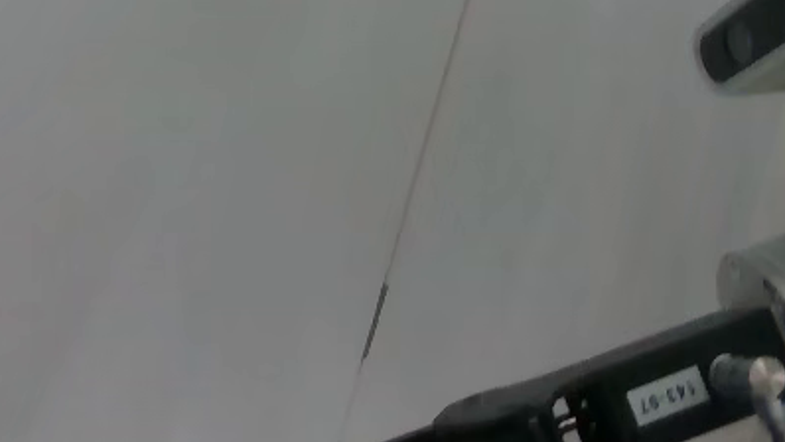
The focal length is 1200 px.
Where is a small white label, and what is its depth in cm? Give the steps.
Position in the image: (665, 399)
Opposite edges: (631, 411), (703, 382)
Size in the image = sqrt((703 - 631)**2 + (411 - 382)**2) = 78 px
Physical size ~ 2.8 cm
Depth = focal length * physical size / size in the image = 1200 * 2.8 / 78 = 43.1 cm
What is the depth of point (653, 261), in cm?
101.1
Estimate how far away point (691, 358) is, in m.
0.434
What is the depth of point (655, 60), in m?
0.893
